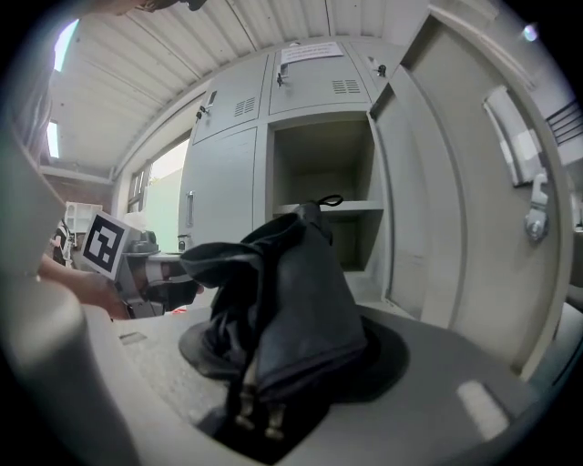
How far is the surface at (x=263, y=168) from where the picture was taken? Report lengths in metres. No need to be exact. 0.29 metres
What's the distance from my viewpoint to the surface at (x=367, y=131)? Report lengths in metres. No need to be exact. 0.29 metres
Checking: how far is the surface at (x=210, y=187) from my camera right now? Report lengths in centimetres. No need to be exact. 33 centimetres
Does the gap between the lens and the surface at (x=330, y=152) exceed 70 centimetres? no
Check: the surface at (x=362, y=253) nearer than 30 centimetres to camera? no
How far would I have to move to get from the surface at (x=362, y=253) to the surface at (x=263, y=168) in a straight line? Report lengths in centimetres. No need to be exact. 45 centimetres
